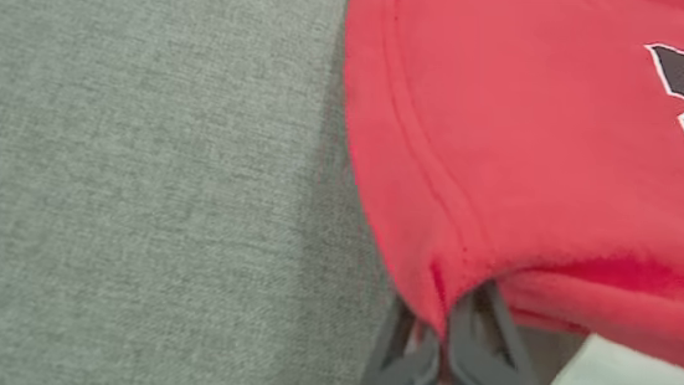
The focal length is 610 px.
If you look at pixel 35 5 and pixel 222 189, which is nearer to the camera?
pixel 222 189

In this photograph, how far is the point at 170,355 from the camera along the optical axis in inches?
4.95

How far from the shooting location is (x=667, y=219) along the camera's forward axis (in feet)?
0.511

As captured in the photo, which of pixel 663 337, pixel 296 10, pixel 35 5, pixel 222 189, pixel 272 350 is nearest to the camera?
pixel 663 337

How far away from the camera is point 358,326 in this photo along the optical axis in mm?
139

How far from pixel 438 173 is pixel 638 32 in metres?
0.190

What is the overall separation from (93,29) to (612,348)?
0.494 feet

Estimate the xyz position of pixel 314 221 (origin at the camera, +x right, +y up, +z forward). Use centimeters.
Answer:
(-0.7, -0.7, 15.2)

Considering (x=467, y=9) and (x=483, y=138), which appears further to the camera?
(x=467, y=9)

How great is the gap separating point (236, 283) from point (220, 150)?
0.121ft

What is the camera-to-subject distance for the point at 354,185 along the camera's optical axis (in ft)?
0.530

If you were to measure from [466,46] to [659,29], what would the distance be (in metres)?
0.151

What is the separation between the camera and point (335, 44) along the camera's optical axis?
195 millimetres

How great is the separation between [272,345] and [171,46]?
0.295ft

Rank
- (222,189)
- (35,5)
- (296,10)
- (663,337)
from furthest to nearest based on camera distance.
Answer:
1. (296,10)
2. (35,5)
3. (222,189)
4. (663,337)

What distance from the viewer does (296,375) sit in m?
0.129

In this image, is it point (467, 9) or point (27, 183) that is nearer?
point (27, 183)

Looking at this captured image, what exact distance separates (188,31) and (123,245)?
7.2cm

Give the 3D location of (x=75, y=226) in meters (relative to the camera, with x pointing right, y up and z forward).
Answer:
(-0.056, -0.007, 0.136)

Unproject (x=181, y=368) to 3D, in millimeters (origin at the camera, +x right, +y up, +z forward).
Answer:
(-32, -35, 125)

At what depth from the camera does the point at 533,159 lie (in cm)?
15.7

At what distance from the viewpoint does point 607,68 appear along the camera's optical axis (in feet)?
0.749

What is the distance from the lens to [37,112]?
0.494 ft
